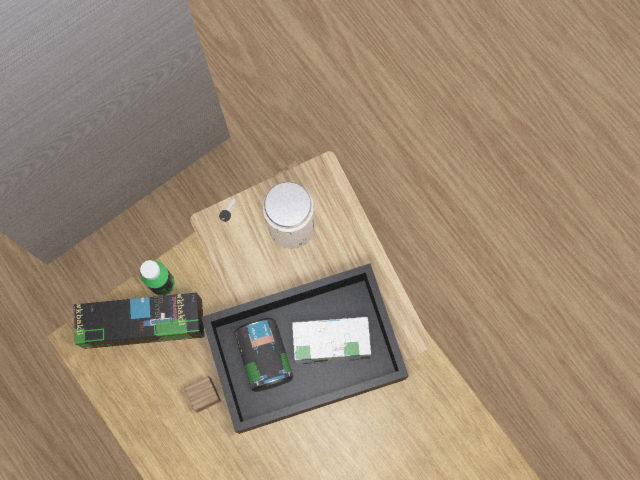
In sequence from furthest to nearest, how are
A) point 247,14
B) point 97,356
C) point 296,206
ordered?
point 247,14 > point 97,356 > point 296,206

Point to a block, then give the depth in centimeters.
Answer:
(202,394), 165.0 centimeters

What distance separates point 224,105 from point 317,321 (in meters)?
1.053

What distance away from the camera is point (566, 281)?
2421 millimetres

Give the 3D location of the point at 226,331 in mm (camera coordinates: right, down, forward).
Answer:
(-164, 160, 1715)

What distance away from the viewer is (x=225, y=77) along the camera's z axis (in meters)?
2.561

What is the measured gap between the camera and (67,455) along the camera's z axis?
234.5 centimetres

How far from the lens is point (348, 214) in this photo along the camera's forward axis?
69.41 inches

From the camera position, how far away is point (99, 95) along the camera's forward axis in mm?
1882

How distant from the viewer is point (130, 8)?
1690 mm

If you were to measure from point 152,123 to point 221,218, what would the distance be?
479mm

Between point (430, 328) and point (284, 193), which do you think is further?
point (430, 328)

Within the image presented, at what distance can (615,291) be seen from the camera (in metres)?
2.414

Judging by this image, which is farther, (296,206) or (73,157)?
(73,157)

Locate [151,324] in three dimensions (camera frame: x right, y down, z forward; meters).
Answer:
(-0.284, 0.143, 1.654)

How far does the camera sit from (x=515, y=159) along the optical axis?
249.6 cm

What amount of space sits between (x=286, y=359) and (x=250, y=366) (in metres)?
0.062

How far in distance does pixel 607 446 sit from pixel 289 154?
1.056 meters

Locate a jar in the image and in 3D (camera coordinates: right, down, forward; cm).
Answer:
(289, 215), at (-5.0, -4.0, 160.6)
